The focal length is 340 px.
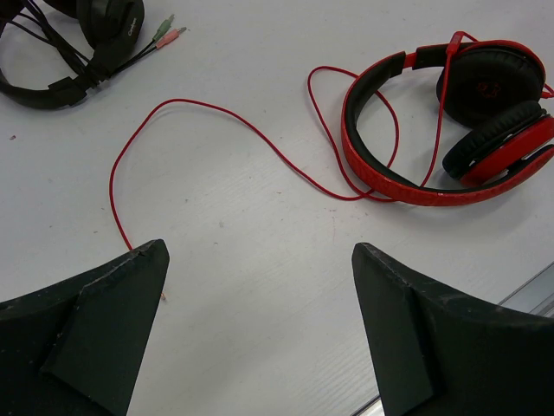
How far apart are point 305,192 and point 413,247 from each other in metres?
0.12

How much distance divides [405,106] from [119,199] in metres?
0.33

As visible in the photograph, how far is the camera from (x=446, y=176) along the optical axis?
349mm

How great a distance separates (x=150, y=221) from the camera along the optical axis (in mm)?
340

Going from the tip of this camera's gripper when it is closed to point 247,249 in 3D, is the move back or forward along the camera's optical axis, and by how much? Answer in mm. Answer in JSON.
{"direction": "forward", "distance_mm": 180}

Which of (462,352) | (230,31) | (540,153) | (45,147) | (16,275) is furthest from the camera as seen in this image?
(230,31)

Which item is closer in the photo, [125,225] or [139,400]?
[139,400]

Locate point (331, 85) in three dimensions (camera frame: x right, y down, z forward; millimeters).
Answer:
(71, -145, 391)

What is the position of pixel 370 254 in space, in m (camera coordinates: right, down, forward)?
(0.036, 0.016, 0.123)

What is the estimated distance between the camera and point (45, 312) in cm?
7.3

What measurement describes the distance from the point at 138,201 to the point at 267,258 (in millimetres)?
144

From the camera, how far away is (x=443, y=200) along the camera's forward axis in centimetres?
29.8

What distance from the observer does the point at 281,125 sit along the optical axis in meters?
0.37

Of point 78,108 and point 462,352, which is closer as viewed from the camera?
point 462,352

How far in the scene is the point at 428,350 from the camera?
3.02 inches

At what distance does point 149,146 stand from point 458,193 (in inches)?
12.16

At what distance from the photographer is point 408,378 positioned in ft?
0.29

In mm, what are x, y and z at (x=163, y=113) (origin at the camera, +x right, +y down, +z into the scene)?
(-121, -111, 382)

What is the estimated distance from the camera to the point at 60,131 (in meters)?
0.38

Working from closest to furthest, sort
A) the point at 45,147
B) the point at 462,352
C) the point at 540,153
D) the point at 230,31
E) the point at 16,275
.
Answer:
the point at 462,352 < the point at 540,153 < the point at 16,275 < the point at 45,147 < the point at 230,31

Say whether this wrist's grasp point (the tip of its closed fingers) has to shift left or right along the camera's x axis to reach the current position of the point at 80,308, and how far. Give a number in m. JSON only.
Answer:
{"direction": "left", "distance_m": 0.042}

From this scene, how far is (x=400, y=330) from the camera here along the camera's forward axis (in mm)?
94

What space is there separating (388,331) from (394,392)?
1.7 cm

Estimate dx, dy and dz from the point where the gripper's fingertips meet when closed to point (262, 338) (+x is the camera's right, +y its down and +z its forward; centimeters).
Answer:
(-0.2, 9.6, 15.3)

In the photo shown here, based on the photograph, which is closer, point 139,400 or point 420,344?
point 420,344

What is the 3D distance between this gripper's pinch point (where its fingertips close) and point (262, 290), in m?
0.18

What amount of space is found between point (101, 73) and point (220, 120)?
0.461 ft
